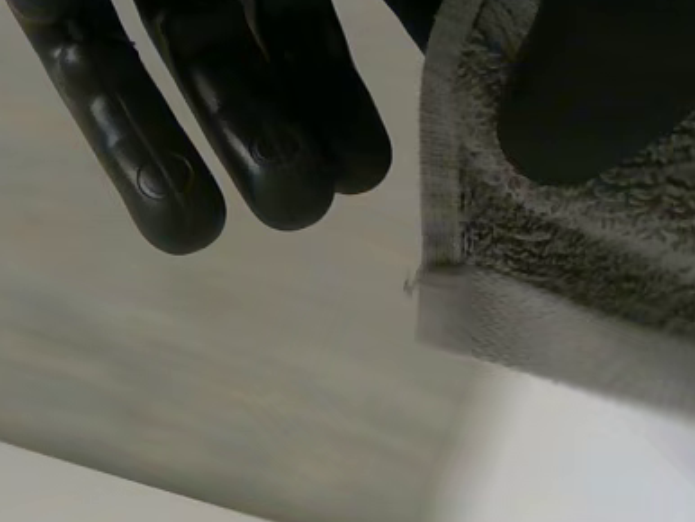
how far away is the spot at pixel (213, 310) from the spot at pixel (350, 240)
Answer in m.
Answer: 0.130 meters
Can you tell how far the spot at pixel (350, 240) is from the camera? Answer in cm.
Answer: 59.9 centimeters
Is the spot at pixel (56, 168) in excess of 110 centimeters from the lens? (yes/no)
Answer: No
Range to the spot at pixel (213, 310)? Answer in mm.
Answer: 599 millimeters
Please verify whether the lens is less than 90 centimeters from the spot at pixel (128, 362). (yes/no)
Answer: Yes
